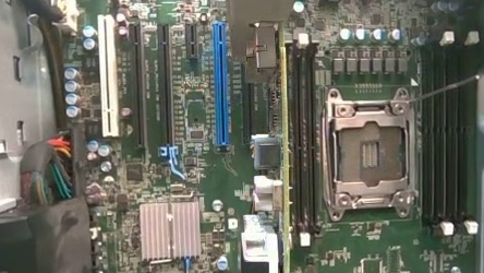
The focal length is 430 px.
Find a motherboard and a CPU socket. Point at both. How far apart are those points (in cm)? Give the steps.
Motherboard: at (181, 129), depth: about 32.5 cm
CPU socket: at (367, 137), depth: about 33.7 cm
Difference across the image: about 14.4 cm
Depth difference = 33.7 - 32.5 = 1.2 cm
Straight-line distance = sqrt(difference across the image^2 + depth difference^2) = sqrt(14.4^2 + 1.2^2) = 14.4 cm
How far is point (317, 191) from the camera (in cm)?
33.5
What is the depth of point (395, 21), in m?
0.335
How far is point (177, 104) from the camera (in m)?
0.324
